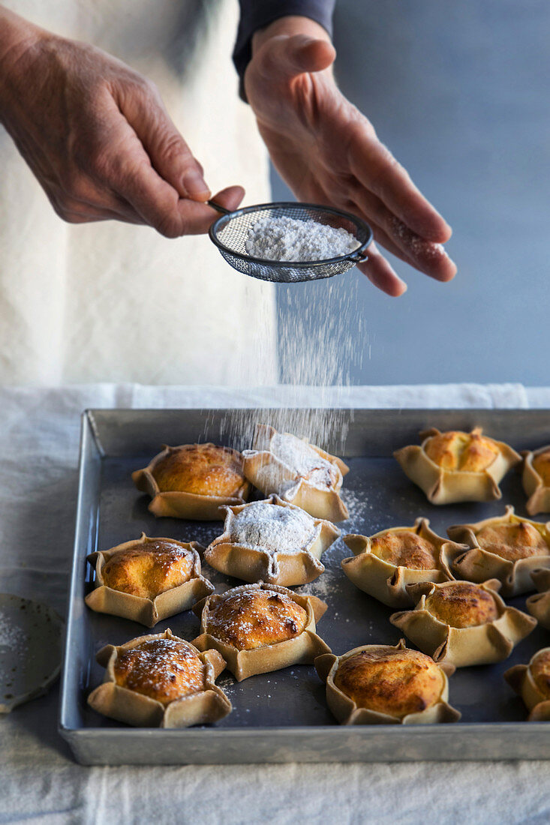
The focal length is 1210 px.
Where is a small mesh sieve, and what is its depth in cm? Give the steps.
Pixel: (286, 270)
Endpoints: (210, 237), (367, 245)
Apparent size = √((367 − 210)² + (245 − 237)²) = 157 px
Physical size ≈ 7.4 cm
Depth = focal length × physical size / apparent size = 1210 × 7.4 / 157 = 57.0 cm
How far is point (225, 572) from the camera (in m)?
0.52
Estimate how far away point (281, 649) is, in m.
0.47
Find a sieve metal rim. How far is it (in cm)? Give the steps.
Pixel: (294, 205)
Endpoints: (208, 230), (371, 238)
Apparent size = √((371 − 208)² + (238 − 230)²) = 163 px
Physical size ≈ 7.6 cm
Depth = focal length × physical size / apparent size = 1210 × 7.6 / 163 = 56.4 cm
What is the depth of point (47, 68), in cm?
57.6
